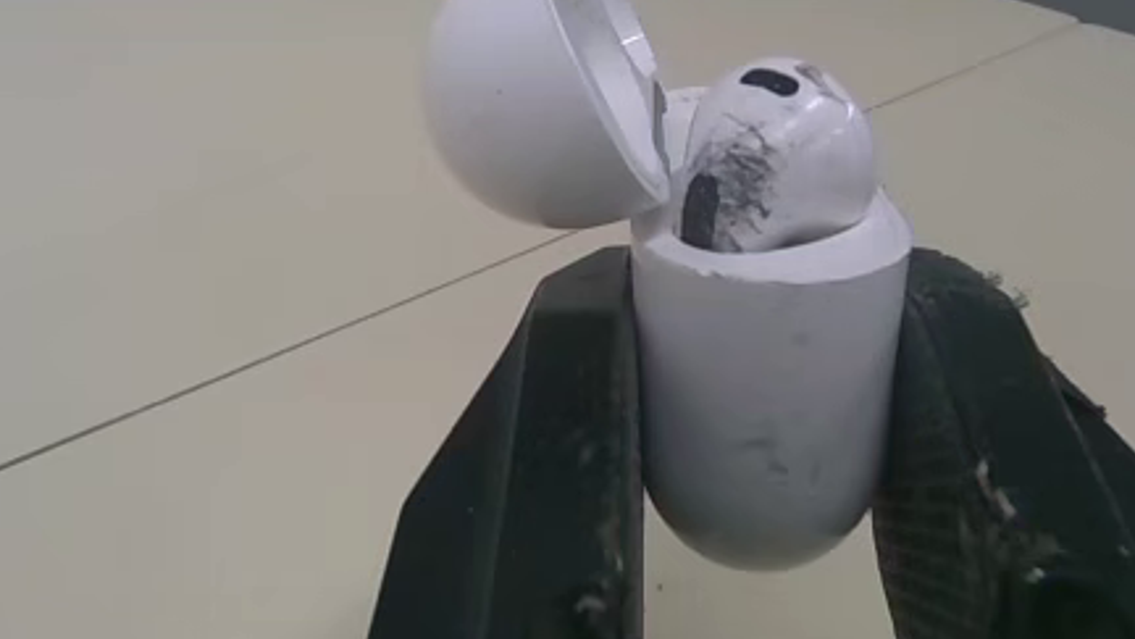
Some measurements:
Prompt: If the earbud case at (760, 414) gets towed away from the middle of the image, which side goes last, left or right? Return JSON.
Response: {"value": "left"}

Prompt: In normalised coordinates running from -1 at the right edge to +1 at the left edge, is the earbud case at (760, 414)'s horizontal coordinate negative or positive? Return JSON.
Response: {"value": "negative"}

